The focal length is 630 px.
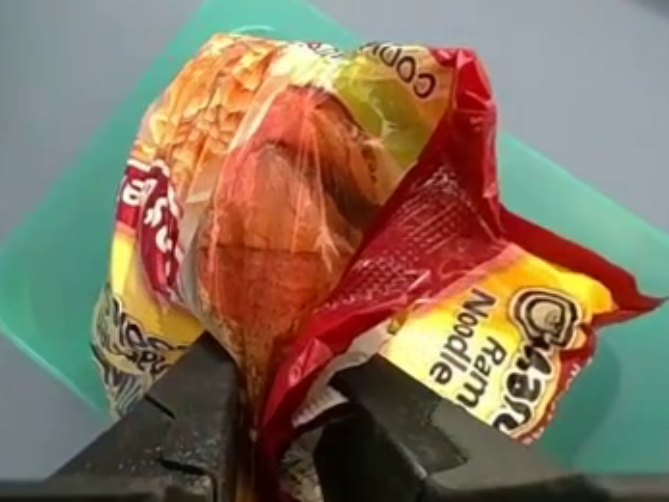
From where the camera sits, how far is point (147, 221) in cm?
10.3

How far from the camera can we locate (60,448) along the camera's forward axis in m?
0.21

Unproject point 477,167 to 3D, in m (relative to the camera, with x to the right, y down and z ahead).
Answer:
(0.019, -0.011, 0.091)

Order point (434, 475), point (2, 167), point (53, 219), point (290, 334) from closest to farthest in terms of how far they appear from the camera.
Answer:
point (434, 475) → point (290, 334) → point (53, 219) → point (2, 167)

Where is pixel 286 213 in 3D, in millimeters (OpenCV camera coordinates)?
(-7, -5, 86)

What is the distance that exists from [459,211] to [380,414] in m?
0.03

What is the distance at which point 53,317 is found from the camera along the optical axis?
17.3 centimetres

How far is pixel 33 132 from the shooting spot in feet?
0.77

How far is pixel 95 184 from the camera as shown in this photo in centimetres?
17.7

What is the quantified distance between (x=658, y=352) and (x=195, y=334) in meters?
0.15

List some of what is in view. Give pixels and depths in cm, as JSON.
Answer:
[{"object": "red-and-yellow packet", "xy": [326, 250], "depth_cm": 8.7}]

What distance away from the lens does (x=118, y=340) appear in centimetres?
10.9

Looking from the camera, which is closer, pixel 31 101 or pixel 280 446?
pixel 280 446

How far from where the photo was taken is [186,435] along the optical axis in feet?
0.22

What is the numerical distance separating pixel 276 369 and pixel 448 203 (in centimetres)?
3.3

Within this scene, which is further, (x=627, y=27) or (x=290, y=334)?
(x=627, y=27)

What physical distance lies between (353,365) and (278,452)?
15 millimetres

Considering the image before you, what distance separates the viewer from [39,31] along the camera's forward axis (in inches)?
9.65
